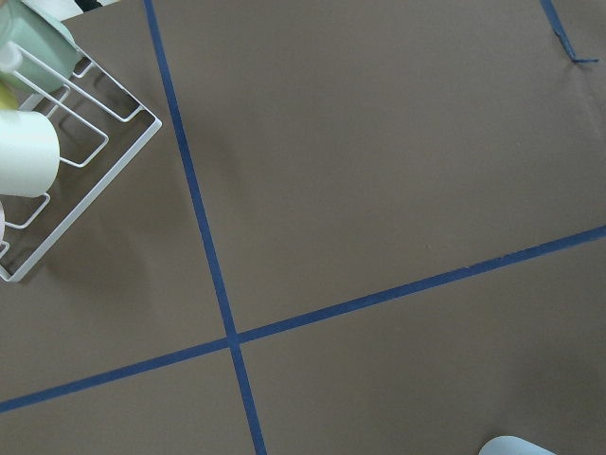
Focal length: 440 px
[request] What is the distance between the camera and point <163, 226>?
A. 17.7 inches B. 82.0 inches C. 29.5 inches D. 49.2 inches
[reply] A. 17.7 inches
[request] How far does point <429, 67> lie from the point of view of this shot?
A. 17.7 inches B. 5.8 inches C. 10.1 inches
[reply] A. 17.7 inches
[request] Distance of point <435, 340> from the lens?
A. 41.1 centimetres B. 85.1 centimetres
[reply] A. 41.1 centimetres
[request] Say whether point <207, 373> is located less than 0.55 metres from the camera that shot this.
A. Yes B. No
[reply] A. Yes
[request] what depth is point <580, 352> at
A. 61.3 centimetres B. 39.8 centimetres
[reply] B. 39.8 centimetres
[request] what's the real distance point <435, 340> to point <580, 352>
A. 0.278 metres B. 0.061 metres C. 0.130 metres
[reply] C. 0.130 metres
